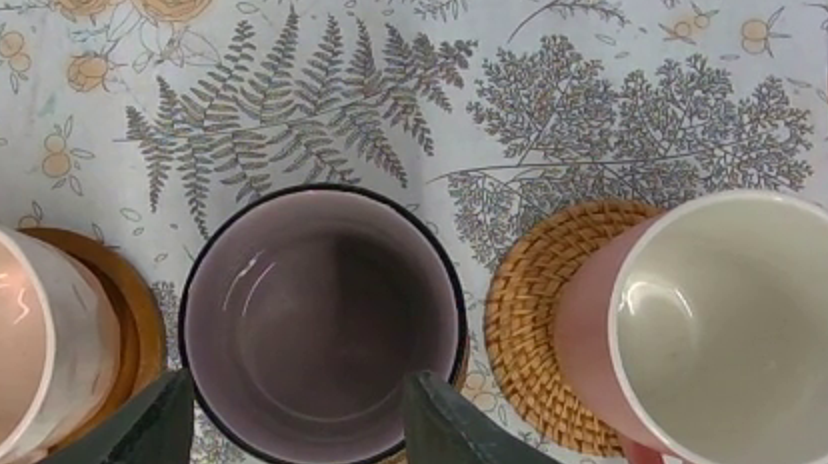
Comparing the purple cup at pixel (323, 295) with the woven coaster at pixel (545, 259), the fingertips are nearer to the purple cup.
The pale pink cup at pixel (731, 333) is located 21.1cm from the end effector's fingertips.
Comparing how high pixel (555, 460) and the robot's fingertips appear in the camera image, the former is lower.
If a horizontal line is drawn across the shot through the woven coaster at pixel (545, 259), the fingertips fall below it.
